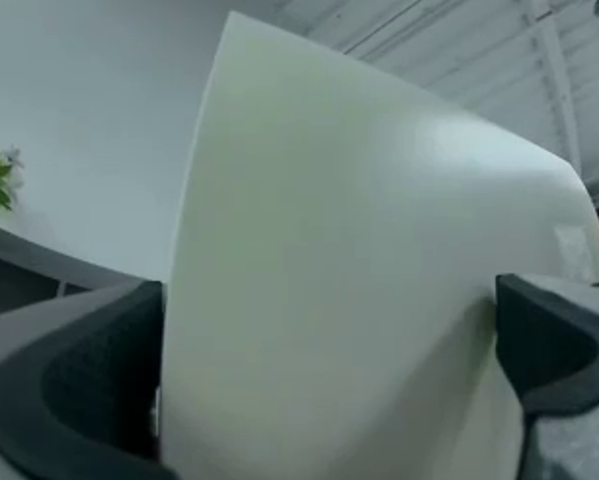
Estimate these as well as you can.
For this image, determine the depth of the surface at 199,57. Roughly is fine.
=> About 96 centimeters from the camera.
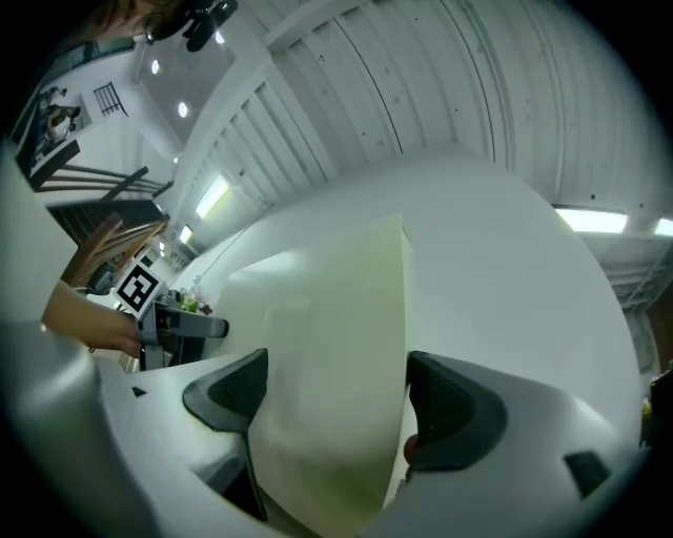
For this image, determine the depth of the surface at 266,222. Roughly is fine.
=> About 124 centimeters from the camera.
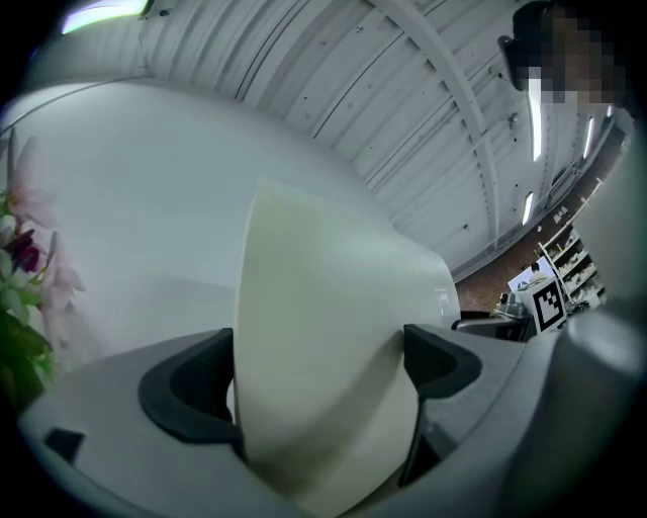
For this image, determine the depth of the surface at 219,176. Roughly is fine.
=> About 28 centimeters from the camera.
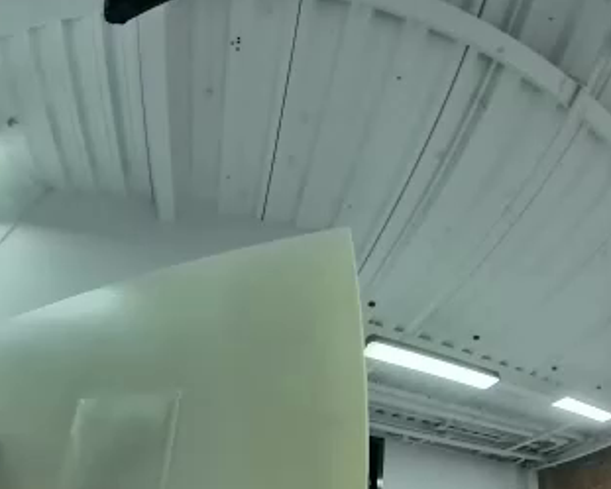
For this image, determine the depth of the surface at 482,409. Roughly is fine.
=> About 352 centimeters from the camera.
